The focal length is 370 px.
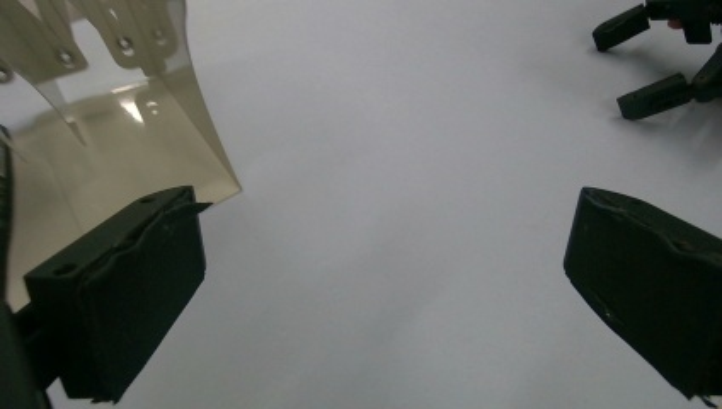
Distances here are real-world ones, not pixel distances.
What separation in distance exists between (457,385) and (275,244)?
11.8cm

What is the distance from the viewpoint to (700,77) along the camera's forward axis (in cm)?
25.7

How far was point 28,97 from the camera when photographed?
26.1 cm

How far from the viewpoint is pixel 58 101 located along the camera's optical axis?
25.9cm

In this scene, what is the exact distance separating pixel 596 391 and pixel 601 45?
0.31 meters

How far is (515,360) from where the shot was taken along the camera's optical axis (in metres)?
0.18

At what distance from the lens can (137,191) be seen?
0.733 ft

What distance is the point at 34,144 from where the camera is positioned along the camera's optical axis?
0.783 feet

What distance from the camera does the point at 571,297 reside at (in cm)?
20.1

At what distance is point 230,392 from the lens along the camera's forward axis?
16.5 cm

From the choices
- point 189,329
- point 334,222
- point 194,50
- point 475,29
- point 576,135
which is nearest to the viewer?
point 189,329

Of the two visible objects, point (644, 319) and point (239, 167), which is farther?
point (239, 167)

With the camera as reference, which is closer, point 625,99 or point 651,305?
point 651,305

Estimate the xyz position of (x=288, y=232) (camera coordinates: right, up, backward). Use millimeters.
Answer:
(-42, -16, -213)

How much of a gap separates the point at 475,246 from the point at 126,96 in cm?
26.7

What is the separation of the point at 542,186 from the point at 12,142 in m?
0.35

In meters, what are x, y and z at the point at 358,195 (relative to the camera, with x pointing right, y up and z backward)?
(-0.002, 0.006, -0.231)

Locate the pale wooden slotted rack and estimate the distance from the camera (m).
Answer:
[128, 109], 0.262 m
